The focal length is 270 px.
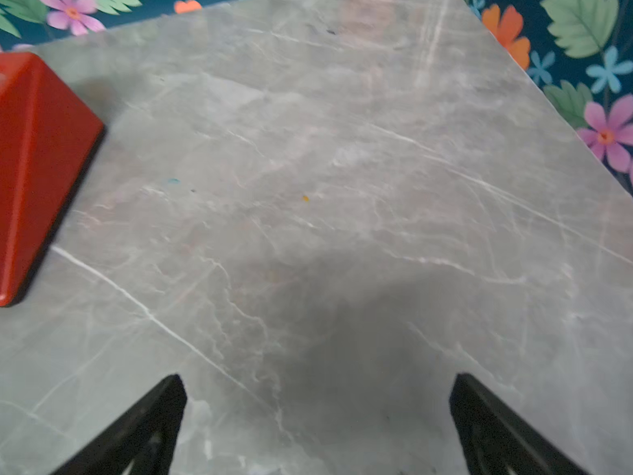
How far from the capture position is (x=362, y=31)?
0.898 ft

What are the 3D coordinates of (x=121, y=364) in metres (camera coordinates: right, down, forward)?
(-0.116, 0.071, 0.164)

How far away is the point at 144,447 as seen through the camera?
67 mm

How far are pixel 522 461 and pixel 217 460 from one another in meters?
0.136

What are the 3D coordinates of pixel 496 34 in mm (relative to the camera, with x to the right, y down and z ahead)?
(210, -223, 314)

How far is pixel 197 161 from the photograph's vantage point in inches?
8.76

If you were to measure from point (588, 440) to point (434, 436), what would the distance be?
7.3 centimetres

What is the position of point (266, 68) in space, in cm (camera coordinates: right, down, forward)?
(-4.8, -15.5, 26.3)

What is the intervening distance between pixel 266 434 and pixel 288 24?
343 millimetres

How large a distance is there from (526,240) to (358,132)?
0.138m

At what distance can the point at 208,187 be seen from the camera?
0.693 feet

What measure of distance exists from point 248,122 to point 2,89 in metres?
0.152

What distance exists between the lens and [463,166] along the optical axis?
0.200m

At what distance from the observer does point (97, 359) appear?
166 mm

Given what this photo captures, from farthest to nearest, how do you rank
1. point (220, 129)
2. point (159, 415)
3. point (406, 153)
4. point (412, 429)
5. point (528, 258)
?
point (220, 129)
point (406, 153)
point (528, 258)
point (412, 429)
point (159, 415)

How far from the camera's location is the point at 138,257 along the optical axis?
191 millimetres

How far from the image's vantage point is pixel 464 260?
0.567 feet

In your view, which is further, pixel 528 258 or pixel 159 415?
pixel 528 258

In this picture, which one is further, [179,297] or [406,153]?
[406,153]

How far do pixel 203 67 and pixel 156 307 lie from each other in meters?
0.225

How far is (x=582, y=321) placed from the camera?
0.504 ft

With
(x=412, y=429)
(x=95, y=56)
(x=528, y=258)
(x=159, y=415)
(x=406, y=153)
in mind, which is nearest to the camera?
(x=159, y=415)

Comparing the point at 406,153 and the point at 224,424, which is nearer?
the point at 224,424
